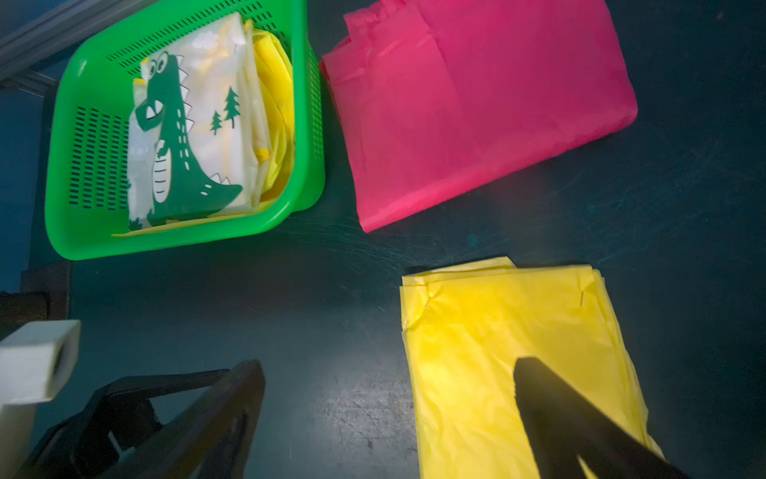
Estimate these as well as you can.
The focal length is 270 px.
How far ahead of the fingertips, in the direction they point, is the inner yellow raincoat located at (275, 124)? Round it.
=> 29 centimeters.
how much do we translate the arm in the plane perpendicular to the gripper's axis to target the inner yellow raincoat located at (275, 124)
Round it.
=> Move the gripper 13 centimeters left and 5 centimeters up.
